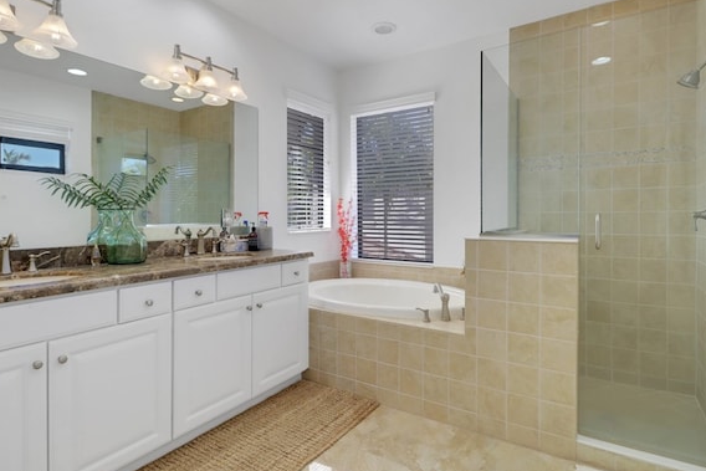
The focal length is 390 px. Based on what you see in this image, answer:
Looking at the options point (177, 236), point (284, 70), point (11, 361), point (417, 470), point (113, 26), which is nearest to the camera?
point (11, 361)

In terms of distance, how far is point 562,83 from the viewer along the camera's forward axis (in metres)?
2.43

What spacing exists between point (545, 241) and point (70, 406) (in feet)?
7.07

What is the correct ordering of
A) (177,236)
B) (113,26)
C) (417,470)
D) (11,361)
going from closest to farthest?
(11,361) → (417,470) → (113,26) → (177,236)

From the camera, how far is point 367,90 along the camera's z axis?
3.68 meters

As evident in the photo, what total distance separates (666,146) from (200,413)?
3.01 metres

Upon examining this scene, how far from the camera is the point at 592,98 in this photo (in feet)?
7.80

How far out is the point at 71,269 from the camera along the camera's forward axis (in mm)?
1924

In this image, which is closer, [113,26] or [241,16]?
[113,26]

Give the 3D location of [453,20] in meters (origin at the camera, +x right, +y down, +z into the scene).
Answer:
(0.73, -1.58, 2.87)

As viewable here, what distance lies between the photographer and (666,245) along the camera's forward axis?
2.31 metres

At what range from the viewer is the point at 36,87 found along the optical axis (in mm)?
1886

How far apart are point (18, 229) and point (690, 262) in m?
3.49

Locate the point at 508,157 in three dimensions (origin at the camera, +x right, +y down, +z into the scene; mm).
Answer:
(993, -497, 2476)

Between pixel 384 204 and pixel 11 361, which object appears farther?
pixel 384 204

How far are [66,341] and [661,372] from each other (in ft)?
10.2

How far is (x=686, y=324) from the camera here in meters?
2.25

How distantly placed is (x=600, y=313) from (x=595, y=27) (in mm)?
1728

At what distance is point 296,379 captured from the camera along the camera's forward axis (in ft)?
8.77

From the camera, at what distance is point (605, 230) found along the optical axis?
2416mm

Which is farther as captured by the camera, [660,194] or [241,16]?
[241,16]

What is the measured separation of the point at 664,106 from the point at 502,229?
1.17 m

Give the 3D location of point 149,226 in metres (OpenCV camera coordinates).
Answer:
(-1.22, -0.05, 2.37)
